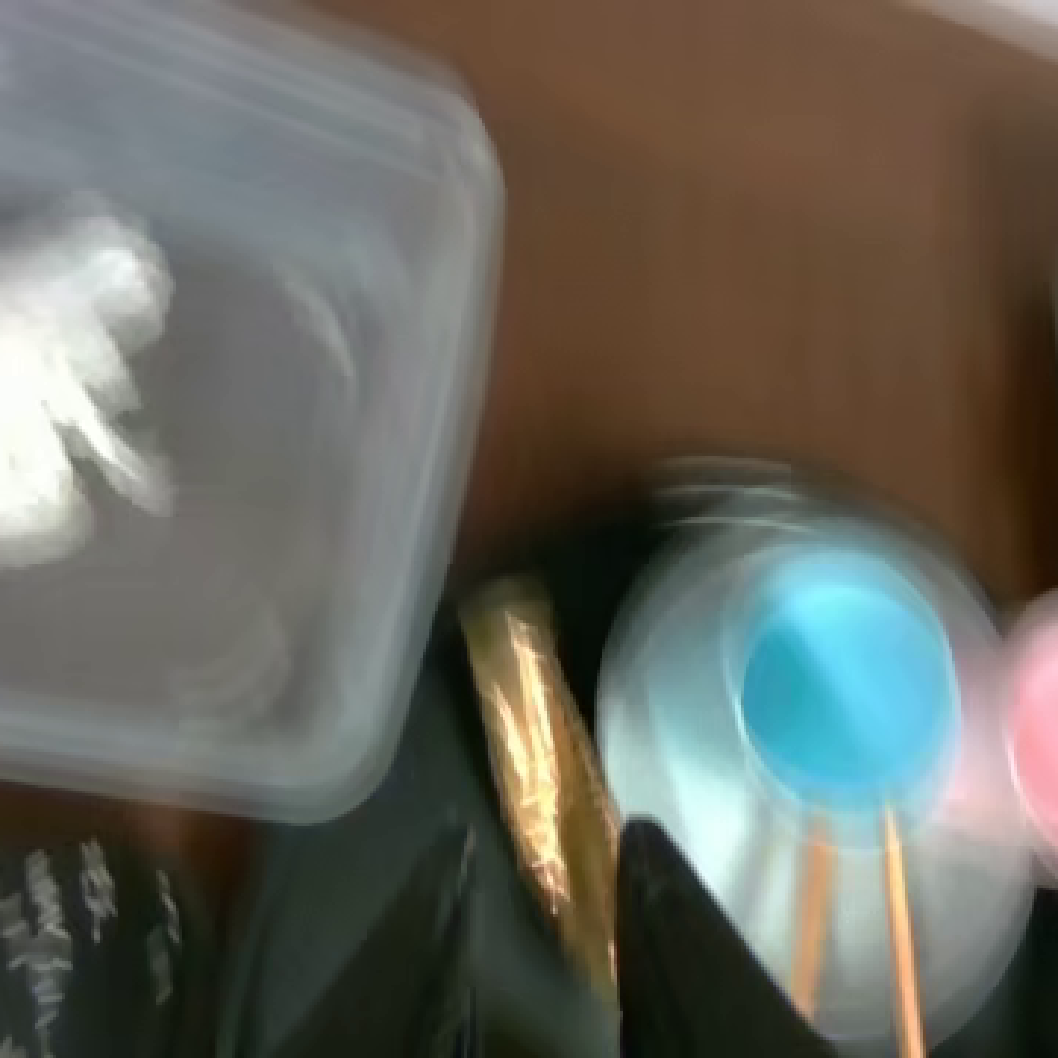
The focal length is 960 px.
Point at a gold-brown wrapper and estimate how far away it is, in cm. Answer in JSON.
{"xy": [559, 806], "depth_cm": 32.6}
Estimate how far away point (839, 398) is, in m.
0.417
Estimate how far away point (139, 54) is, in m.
0.323
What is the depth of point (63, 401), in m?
0.269
